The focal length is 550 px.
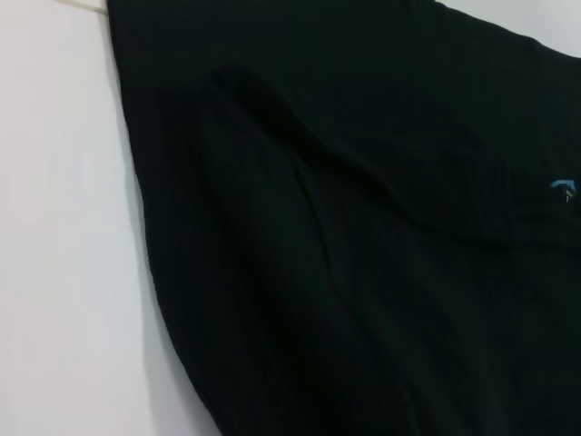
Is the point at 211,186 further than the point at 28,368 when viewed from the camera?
Yes

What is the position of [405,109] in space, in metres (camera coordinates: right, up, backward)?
(0.080, 0.075, -0.369)

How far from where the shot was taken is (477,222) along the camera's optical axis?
0.324 meters

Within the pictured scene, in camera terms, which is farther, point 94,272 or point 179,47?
point 179,47

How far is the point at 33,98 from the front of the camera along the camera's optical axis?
0.749ft

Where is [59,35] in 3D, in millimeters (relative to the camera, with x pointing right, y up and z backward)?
(-102, 85, -255)

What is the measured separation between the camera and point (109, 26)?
0.901 ft

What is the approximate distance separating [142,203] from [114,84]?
66 mm

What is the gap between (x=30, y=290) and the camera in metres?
0.184

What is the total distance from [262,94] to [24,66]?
11.5 centimetres

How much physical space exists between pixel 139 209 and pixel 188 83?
8.1cm

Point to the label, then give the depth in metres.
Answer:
[565, 189], 0.403 metres

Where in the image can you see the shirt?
(363, 254)

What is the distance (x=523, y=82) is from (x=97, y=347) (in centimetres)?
43.5

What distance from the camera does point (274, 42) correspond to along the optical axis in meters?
0.336

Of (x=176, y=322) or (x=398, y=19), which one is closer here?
(x=176, y=322)

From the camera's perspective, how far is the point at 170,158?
24.3 cm

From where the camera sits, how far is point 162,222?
223 millimetres

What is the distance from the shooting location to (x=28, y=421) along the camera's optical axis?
0.163 m
